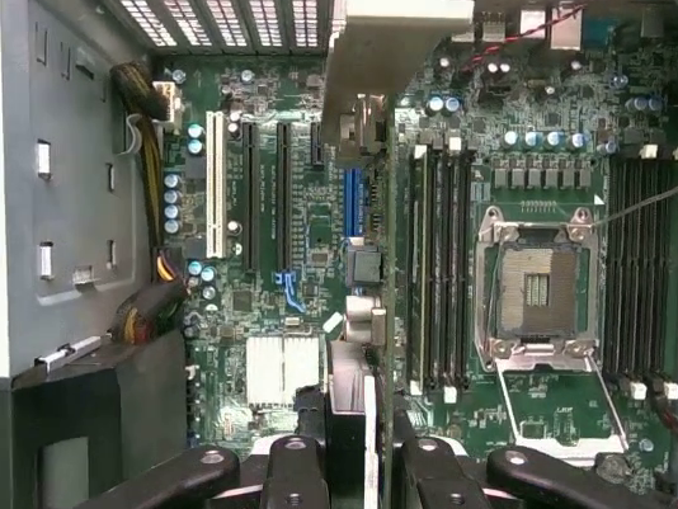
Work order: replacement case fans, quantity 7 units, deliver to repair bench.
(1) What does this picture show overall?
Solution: A robot gripper is working inside an open computer case, above a green motherboard with memory slots and an open processor socket.
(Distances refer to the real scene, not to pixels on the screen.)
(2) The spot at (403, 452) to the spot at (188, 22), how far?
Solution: 24 centimetres.
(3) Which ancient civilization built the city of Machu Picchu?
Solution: The Inca civilization built Machu Picchu.
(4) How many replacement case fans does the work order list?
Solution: The work order lists 7 units.
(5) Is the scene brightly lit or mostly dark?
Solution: Brightly lit
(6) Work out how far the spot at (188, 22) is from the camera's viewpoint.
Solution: 26 centimetres.
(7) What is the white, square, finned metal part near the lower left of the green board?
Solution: A heatsink
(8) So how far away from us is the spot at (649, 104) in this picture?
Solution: 31 centimetres.
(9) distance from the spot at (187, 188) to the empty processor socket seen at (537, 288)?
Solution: 23 centimetres.
